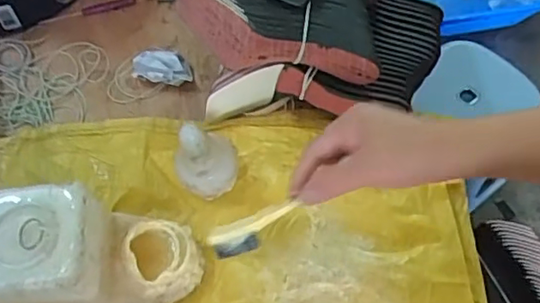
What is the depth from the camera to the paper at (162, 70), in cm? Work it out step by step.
Opposite edges: (132, 63), (193, 71)
Actual size across the view ≈ 7.6 cm
Size in pixels = √((193 − 132)² + (71 − 63)²) = 62 px
Focal length ≈ 580 px
Depth = focal length × actual size / size in pixels = 580 × 7.6 / 62 = 71.1 cm
